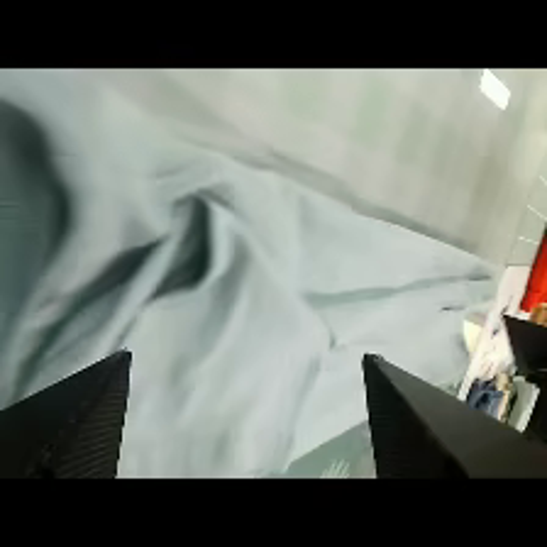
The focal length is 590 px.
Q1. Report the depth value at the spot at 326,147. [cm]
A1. 30.9 centimeters.

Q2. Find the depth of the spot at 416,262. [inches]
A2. 19.5 inches.

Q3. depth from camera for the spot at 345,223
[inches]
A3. 14.1 inches.

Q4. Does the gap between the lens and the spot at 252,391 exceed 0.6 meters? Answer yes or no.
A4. No.

